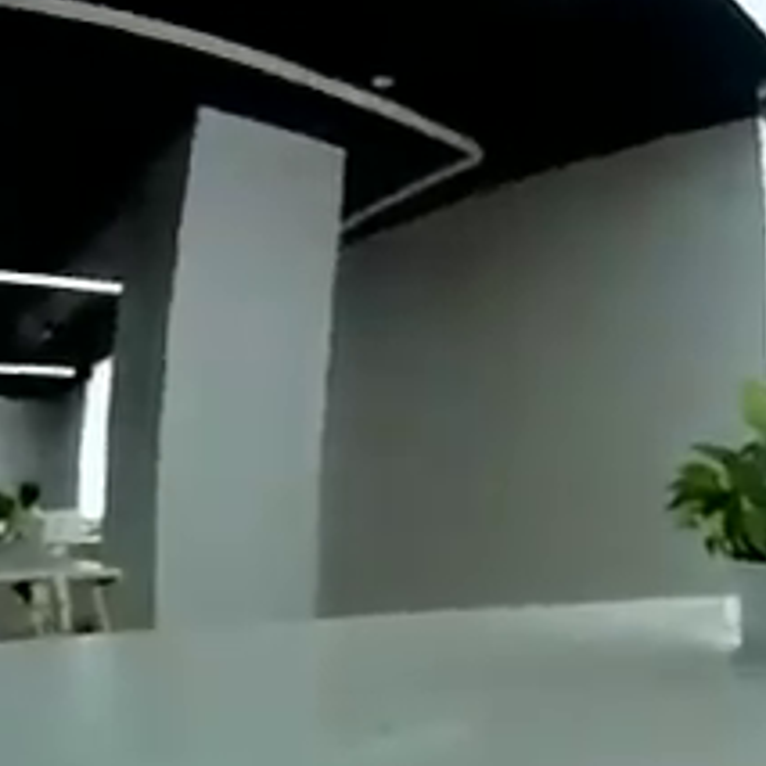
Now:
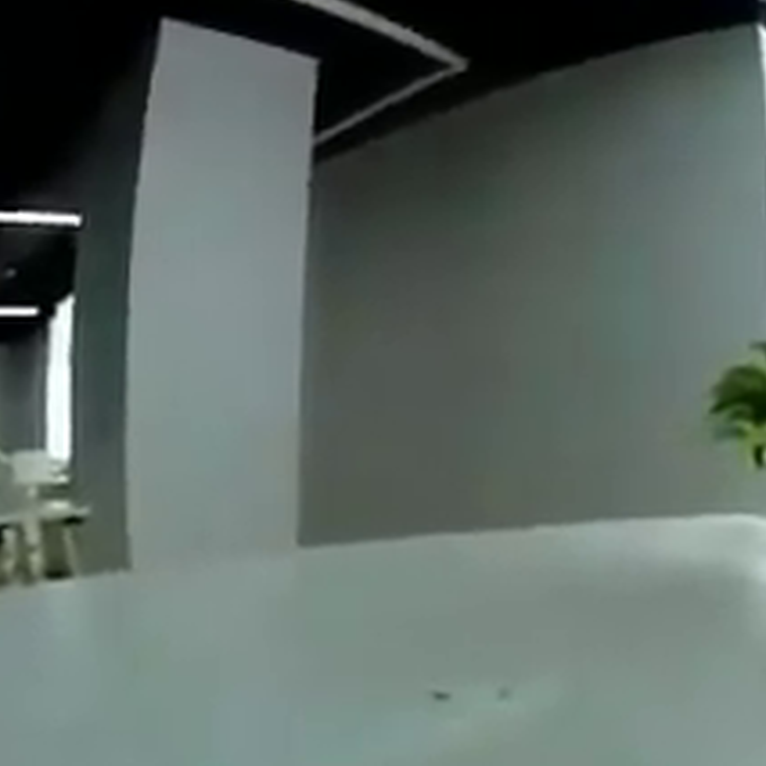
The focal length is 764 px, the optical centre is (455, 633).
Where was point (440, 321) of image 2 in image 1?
[456, 403]
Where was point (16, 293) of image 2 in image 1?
[53, 354]
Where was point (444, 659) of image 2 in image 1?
[401, 707]
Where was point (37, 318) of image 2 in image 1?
[73, 379]
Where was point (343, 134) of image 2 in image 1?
[369, 220]
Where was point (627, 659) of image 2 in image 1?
[545, 712]
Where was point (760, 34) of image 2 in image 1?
[760, 128]
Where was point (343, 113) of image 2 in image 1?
[369, 200]
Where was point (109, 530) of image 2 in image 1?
[136, 591]
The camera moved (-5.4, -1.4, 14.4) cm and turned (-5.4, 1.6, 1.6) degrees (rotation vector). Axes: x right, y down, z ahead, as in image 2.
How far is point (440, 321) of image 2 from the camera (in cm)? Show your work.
Match in image 1: (456, 403)
Lens distortion: too large to triangulate
Depth ≈ 293.9 cm
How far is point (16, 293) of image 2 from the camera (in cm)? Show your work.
Match in image 1: (53, 354)
Lens distortion: too large to triangulate
Depth ≈ 451.4 cm
